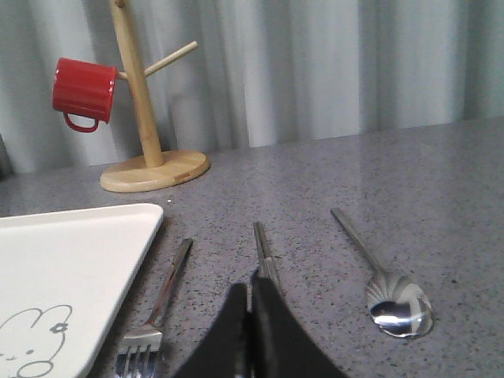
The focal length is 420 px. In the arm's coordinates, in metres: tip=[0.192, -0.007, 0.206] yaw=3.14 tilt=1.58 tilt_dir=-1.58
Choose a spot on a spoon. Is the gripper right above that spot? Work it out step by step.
Spoon: pixel (398, 305)
Where the gripper would land: below the picture
Error right in the picture: about 0.078 m
Error up in the picture: about 0.121 m
Picture right, in the arm's axes = (cos(yaw), sin(yaw)) = (cos(3.14), sin(3.14)) = (-1.000, 0.002)
Picture up, in the arm's axes = (-sin(yaw), cos(yaw)) = (-0.002, -1.000)
Move = error right * picture right + error up * picture up = 0.078 * (-1.000, 0.002) + 0.121 * (-0.002, -1.000) = (-0.078, -0.121) m
New position = tip + move = (0.192, -0.007) + (-0.078, -0.121) = (0.114, -0.128) m
Distance to move = sqrt((-0.078)^2 + (-0.121)^2) = 0.144 m
Lined up (within 0.02 m)? 0.144 >= 0.02, so no
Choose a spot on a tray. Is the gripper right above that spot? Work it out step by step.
Tray: pixel (53, 274)
Where the gripper would land: below the picture
Error right in the picture: about -0.177 m
Error up in the picture: about 0.212 m
Picture right, in the arm's axes = (cos(yaw), sin(yaw)) = (cos(3.14), sin(3.14)) = (-1.000, 0.002)
Picture up, in the arm's axes = (-sin(yaw), cos(yaw)) = (-0.002, -1.000)
Move = error right * picture right + error up * picture up = -0.177 * (-1.000, 0.002) + 0.212 * (-0.002, -1.000) = (0.177, -0.212) m
New position = tip + move = (0.192, -0.007) + (0.177, -0.212) = (0.369, -0.219) m
Distance to move = sqrt(0.177^2 + (-0.212)^2) = 0.276 m
Lined up (within 0.02 m)? 0.276 >= 0.02, so no
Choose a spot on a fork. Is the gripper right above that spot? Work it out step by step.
Fork: pixel (141, 344)
Where the gripper would land: below the picture
Error right in the picture: about -0.076 m
Error up in the picture: about 0.104 m
Picture right, in the arm's axes = (cos(yaw), sin(yaw)) = (cos(3.14), sin(3.14)) = (-1.000, 0.002)
Picture up, in the arm's axes = (-sin(yaw), cos(yaw)) = (-0.002, -1.000)
Move = error right * picture right + error up * picture up = -0.076 * (-1.000, 0.002) + 0.104 * (-0.002, -1.000) = (0.076, -0.104) m
New position = tip + move = (0.192, -0.007) + (0.076, -0.104) = (0.268, -0.111) m
Distance to move = sqrt(0.076^2 + (-0.104)^2) = 0.129 m
Lined up (within 0.02 m)? 0.129 >= 0.02, so no
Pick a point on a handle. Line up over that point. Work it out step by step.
Handle: pixel (172, 281)
Where the gripper would land: below the picture
Error right in the picture: about -0.072 m
Error up in the picture: about 0.183 m
Picture right, in the arm's axes = (cos(yaw), sin(yaw)) = (cos(3.14), sin(3.14)) = (-1.000, 0.002)
Picture up, in the arm's axes = (-sin(yaw), cos(yaw)) = (-0.002, -1.000)
Move = error right * picture right + error up * picture up = -0.072 * (-1.000, 0.002) + 0.183 * (-0.002, -1.000) = (0.072, -0.183) m
New position = tip + move = (0.192, -0.007) + (0.072, -0.183) = (0.264, -0.190) m
Distance to move = sqrt(0.072^2 + (-0.183)^2) = 0.197 m
Lined up before moving (within 0.02 m)? 0.197 >= 0.02, so no
